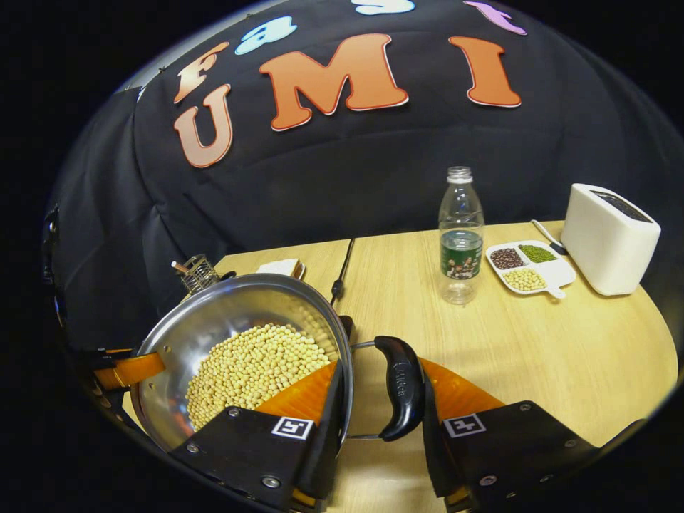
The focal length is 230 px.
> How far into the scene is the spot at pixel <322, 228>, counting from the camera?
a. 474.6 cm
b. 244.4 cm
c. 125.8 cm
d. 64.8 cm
d. 64.8 cm
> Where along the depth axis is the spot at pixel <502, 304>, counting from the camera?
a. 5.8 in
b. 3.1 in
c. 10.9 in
c. 10.9 in
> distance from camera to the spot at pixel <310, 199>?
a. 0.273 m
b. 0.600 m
b. 0.600 m
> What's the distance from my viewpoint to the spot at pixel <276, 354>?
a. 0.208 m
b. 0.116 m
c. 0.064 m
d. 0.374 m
a. 0.208 m
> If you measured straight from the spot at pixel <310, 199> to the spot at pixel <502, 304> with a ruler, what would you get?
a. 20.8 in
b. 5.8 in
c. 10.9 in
a. 20.8 in
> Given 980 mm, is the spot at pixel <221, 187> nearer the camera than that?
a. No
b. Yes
b. Yes
